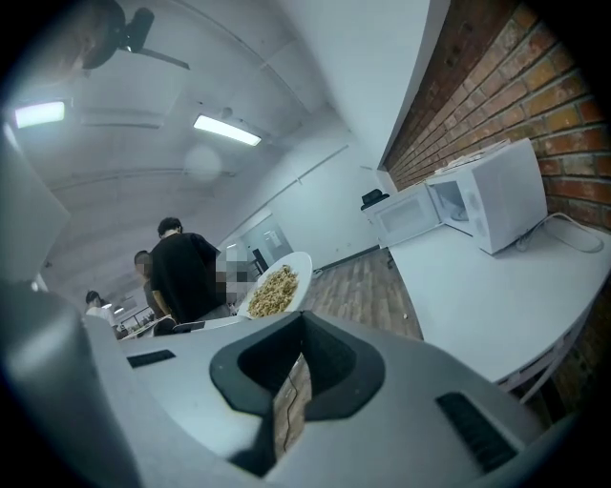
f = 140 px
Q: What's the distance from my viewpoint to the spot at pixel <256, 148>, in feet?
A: 9.9 feet
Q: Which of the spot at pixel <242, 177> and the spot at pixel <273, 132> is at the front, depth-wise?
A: The spot at pixel <273, 132>
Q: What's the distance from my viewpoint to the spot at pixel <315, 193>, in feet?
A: 9.8 feet
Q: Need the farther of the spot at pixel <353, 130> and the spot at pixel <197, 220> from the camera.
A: The spot at pixel <197, 220>
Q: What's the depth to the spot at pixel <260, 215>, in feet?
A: 12.4 feet
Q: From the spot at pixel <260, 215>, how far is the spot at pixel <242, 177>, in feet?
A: 3.8 feet
